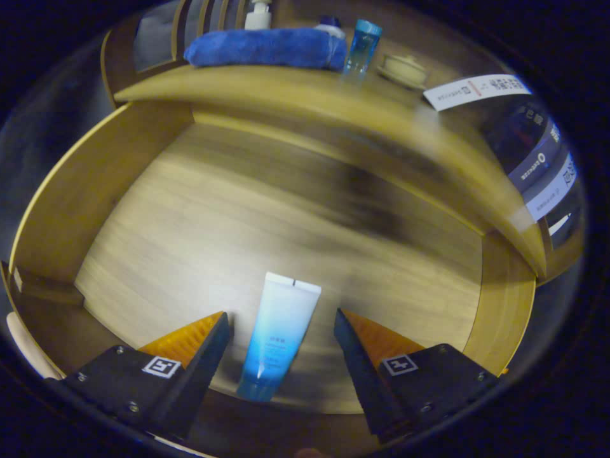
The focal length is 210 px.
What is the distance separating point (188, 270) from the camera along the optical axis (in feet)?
0.497

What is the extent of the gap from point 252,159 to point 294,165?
4.6 centimetres

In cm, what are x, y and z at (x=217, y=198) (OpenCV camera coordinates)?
(-8.2, -3.4, 18.3)

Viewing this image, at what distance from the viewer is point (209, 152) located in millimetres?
206

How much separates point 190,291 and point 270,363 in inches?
3.60

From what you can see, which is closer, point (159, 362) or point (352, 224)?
point (159, 362)

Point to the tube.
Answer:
(278, 336)

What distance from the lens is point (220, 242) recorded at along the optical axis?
0.166 meters

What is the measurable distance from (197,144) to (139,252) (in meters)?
0.158

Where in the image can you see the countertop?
(280,88)

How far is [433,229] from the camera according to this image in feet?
0.683

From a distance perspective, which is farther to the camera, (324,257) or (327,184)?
(327,184)

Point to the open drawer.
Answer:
(65, 191)

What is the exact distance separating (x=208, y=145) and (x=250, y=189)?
3.71 inches

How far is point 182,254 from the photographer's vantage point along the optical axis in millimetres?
155

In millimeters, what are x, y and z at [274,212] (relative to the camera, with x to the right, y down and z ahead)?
(-28, -17, 189)

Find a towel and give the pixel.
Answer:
(267, 48)

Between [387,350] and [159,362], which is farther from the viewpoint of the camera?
[387,350]

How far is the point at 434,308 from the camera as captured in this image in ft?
0.571

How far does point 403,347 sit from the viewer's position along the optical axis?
0.267 feet

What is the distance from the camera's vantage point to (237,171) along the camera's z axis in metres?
0.201
